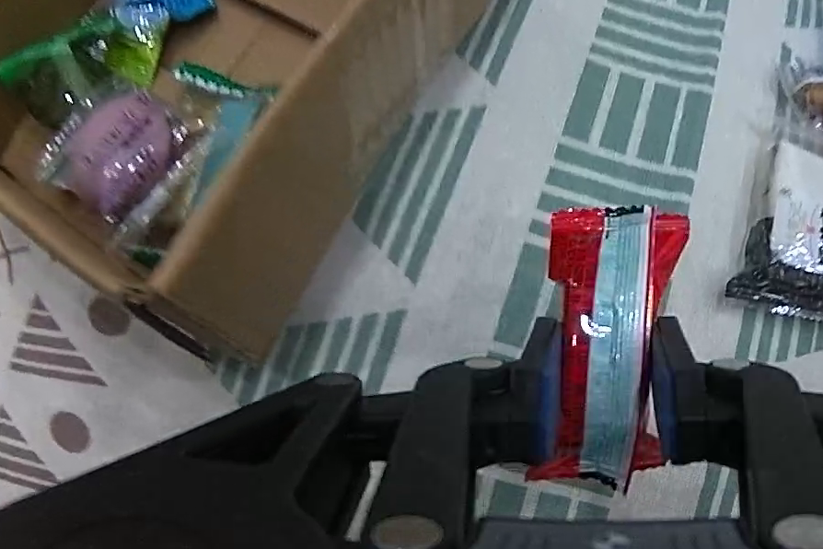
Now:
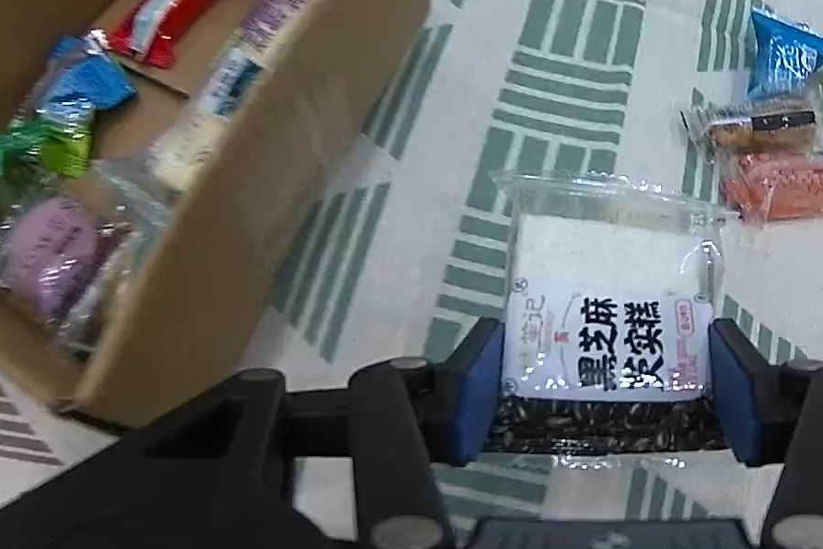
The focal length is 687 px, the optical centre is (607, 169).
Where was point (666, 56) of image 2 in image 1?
[757, 9]
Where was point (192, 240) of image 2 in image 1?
[306, 122]
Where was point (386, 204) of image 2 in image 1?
[480, 127]
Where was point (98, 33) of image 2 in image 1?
out of view
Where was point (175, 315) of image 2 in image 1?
[275, 204]
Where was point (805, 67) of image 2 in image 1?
out of view
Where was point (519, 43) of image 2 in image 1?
out of view
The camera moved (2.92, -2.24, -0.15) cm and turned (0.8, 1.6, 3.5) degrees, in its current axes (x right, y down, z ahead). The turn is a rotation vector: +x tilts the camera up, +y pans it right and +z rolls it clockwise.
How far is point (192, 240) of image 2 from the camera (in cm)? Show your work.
Same point in image 1: (306, 122)
Lens distortion: too large to triangulate
Estimated depth ≈ 14.9 cm
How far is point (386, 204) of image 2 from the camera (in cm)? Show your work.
Same point in image 1: (480, 127)
Lens distortion: too large to triangulate
Estimated depth ≈ 25.3 cm
